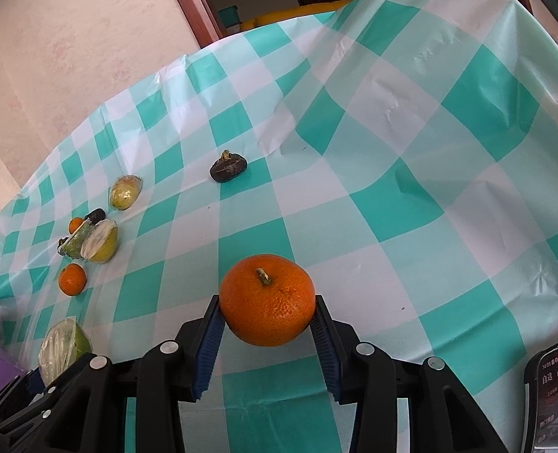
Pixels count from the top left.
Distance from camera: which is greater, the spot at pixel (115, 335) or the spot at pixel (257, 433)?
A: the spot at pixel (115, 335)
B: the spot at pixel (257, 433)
A
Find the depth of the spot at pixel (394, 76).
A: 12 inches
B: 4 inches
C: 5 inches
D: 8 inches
C
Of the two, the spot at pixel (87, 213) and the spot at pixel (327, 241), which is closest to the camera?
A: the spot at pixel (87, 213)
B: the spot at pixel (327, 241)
B
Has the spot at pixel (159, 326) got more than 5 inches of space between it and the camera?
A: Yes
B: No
A
